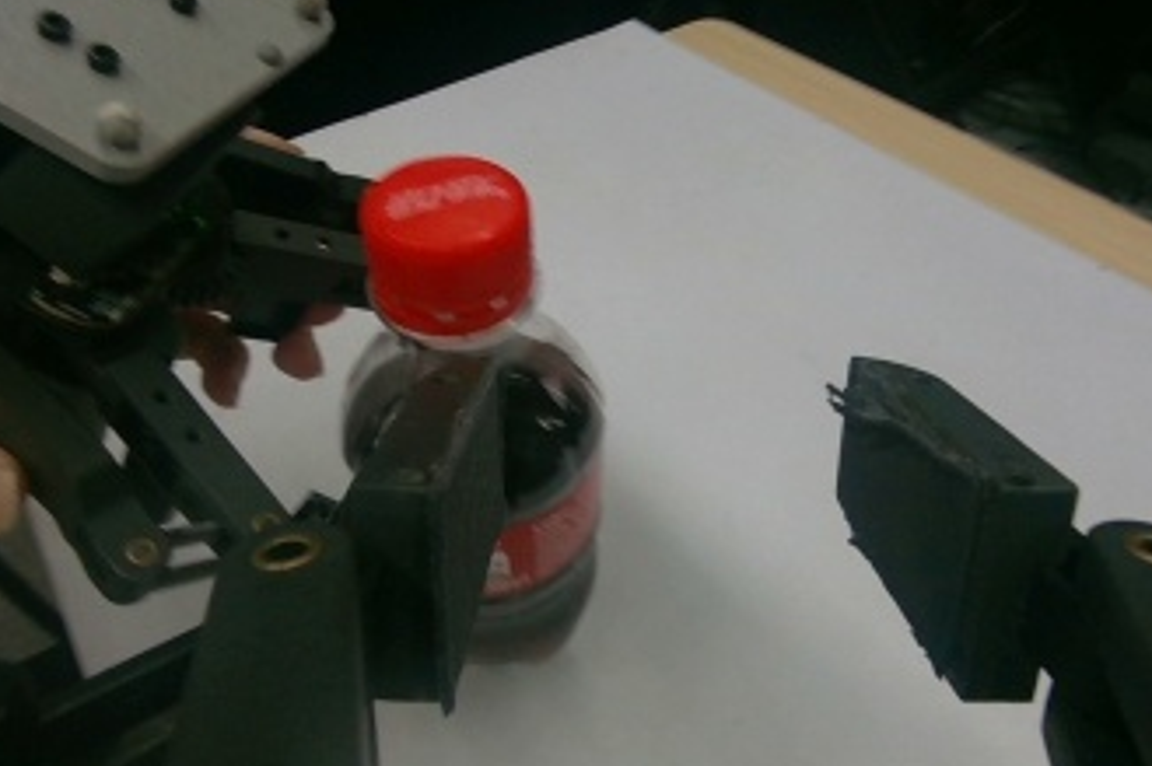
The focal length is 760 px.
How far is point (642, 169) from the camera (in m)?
0.48
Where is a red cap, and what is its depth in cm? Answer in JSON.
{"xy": [442, 211], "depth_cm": 13.5}
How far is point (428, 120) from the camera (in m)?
0.51
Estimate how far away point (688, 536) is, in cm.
30.3
